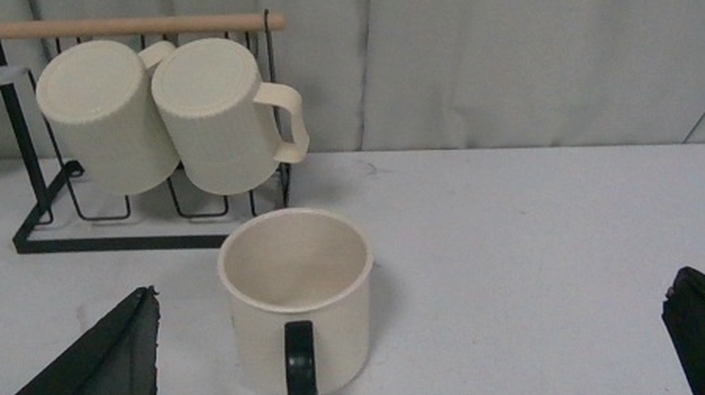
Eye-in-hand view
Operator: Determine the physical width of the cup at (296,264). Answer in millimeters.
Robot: 80 mm
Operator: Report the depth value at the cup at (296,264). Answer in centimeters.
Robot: 44.1 cm
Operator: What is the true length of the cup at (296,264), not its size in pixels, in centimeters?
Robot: 11.9 cm
